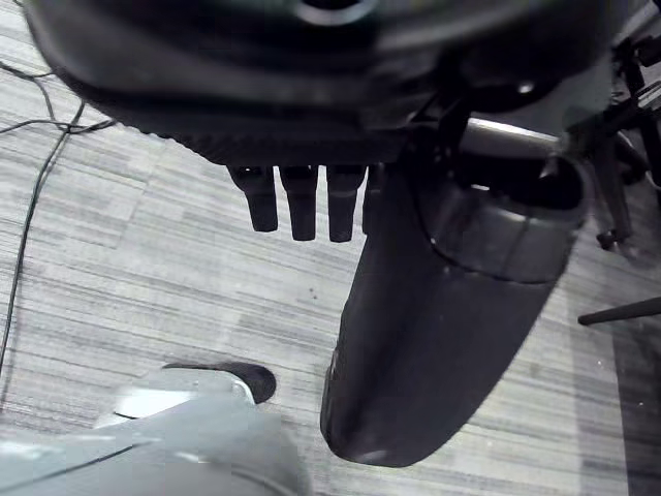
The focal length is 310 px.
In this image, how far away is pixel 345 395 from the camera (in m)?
0.08

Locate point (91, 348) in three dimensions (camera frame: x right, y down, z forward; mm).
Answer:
(-419, 150, 521)

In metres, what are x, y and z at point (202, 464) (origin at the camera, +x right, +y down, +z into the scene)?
(-0.084, 0.122, 0.186)

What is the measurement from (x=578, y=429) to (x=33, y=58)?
1.46m

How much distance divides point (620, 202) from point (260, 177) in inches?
48.22

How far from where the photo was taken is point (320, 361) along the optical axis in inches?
24.17

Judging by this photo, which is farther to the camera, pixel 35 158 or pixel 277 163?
pixel 35 158

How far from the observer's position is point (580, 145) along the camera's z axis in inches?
38.89

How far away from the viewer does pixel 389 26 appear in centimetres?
4.1

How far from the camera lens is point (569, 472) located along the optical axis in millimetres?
695

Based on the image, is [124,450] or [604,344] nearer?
[124,450]

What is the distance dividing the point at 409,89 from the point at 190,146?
51 millimetres

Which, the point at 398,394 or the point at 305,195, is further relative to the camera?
the point at 305,195

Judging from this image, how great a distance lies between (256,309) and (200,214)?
22.5 centimetres

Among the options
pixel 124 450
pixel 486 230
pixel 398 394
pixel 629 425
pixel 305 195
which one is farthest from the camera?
pixel 629 425

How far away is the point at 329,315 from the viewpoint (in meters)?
0.65

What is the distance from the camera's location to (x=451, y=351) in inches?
2.50

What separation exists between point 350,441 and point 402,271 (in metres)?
0.06

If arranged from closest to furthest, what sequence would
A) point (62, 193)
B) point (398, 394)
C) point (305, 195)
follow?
point (398, 394)
point (305, 195)
point (62, 193)

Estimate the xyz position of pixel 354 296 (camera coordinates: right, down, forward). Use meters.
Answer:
(0.002, 0.010, 0.080)

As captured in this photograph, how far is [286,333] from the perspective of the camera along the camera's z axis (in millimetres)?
612

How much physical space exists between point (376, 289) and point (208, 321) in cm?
58.5

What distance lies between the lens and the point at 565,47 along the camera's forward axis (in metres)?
0.04
